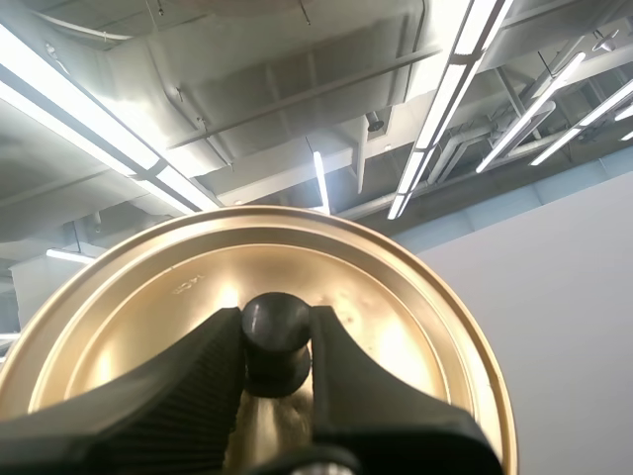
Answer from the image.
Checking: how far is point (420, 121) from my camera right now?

312.0 cm

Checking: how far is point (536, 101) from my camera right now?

333.4 cm

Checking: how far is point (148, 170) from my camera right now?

174.9 cm

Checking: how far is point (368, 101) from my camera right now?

216.3 cm

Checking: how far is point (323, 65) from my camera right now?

175.3 cm

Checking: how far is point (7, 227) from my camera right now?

213.5 cm

